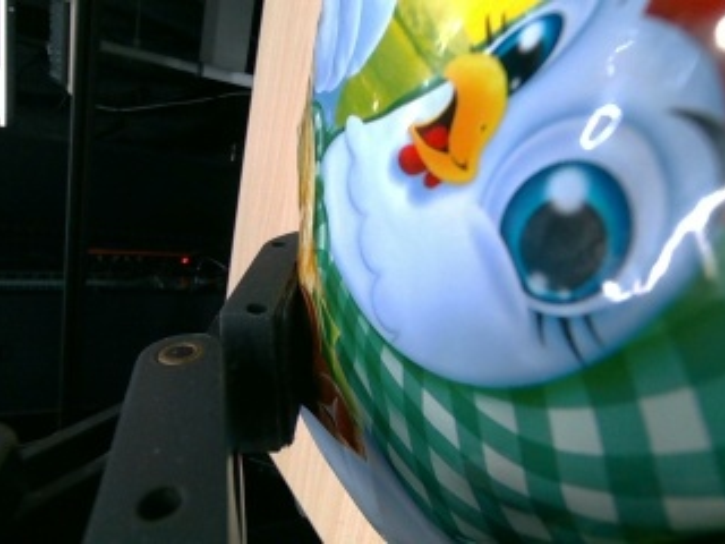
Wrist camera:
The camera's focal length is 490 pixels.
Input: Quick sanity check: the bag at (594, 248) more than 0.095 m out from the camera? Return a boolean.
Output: False
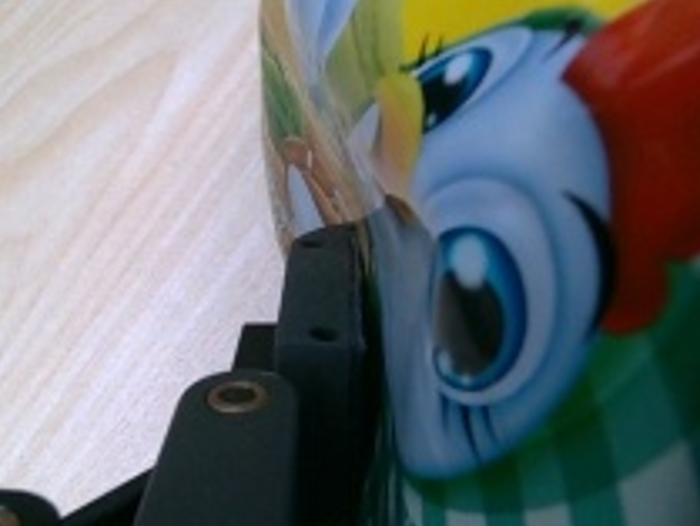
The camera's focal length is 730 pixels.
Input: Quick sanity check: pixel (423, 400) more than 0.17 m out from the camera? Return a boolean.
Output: False
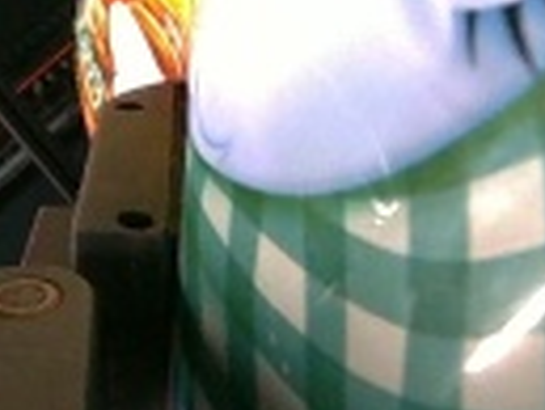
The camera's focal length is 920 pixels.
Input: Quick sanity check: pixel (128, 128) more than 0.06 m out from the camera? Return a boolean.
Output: True
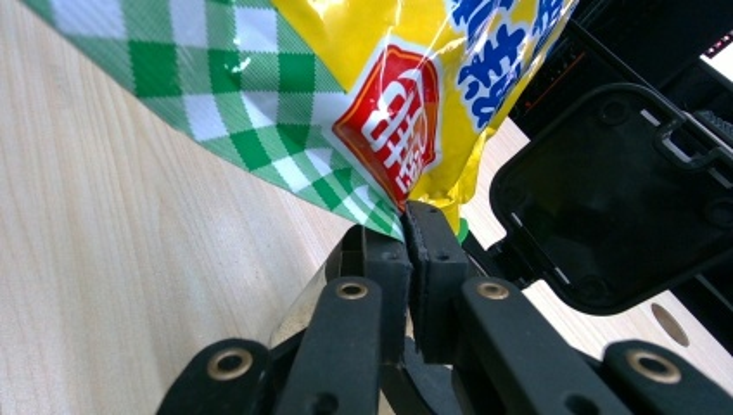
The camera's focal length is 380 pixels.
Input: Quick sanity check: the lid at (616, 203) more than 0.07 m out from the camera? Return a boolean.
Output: True
